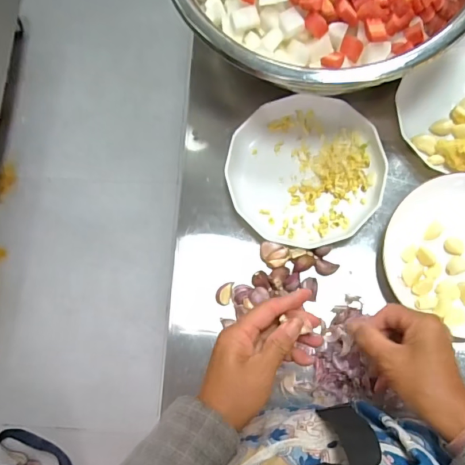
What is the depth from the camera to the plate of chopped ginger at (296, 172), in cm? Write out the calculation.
Edge pixels: (224, 169), (388, 169)
Actual size across the line of sight ≈ 21.5 cm
Apparent size = 388 − 224 = 164 px
Focal length ≈ 440 px
Depth = focal length × actual size / apparent size = 440 × 21.5 / 164 = 57.7 cm
